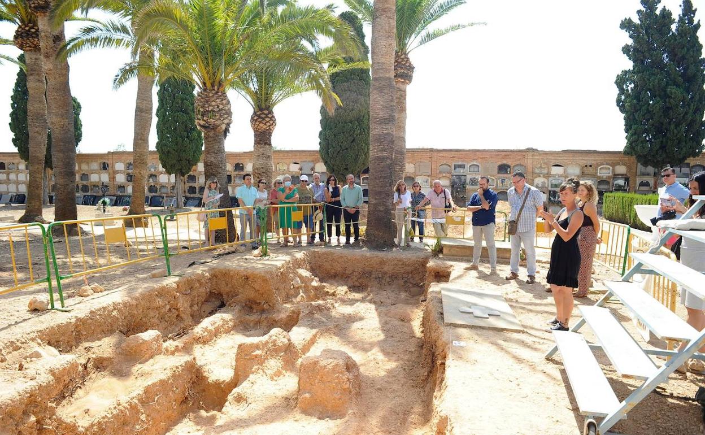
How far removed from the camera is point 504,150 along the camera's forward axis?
68.6ft

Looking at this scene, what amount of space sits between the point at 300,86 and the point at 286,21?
3.12 meters

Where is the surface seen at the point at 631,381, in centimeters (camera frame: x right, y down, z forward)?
(229, 134, 344)

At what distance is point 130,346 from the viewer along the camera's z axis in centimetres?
494

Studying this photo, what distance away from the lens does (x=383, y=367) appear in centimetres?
519

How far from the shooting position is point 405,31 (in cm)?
1395

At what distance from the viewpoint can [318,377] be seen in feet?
13.9

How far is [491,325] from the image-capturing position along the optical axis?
4816 millimetres

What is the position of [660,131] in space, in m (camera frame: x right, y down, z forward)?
(14.08, -3.92, 19.25)

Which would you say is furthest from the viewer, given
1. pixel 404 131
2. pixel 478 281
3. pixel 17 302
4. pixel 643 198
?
pixel 643 198

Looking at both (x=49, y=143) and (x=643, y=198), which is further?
(x=49, y=143)

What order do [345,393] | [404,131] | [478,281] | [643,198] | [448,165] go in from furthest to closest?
[448,165] > [643,198] > [404,131] > [478,281] > [345,393]

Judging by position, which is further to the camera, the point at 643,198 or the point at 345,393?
the point at 643,198

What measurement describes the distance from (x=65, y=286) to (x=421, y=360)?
204 inches

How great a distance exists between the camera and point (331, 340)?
20.1 feet

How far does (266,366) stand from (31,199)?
1229 centimetres

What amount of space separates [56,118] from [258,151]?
5.37m

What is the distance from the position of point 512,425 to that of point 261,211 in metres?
6.50

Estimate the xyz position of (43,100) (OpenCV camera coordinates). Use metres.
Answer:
(-9.75, -3.70, 13.26)

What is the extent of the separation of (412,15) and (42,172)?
13.0 metres

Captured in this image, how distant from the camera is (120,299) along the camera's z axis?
5.37 meters

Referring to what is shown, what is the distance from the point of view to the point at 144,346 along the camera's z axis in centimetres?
500

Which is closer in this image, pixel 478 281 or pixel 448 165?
pixel 478 281
